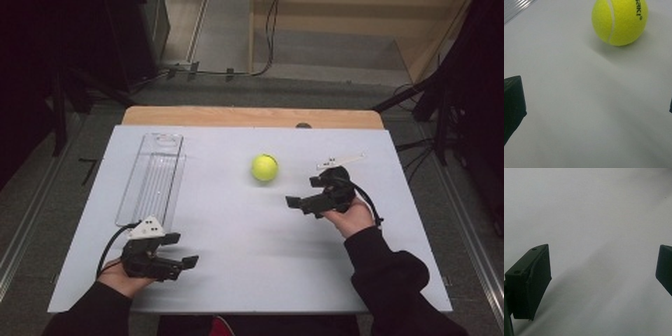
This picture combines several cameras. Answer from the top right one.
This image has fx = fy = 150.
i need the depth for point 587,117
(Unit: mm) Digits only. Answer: 173
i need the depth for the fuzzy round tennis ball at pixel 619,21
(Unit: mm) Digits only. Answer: 158
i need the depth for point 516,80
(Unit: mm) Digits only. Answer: 79
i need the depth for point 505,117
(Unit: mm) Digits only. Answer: 70
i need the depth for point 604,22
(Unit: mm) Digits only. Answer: 166
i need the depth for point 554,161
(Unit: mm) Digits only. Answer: 161
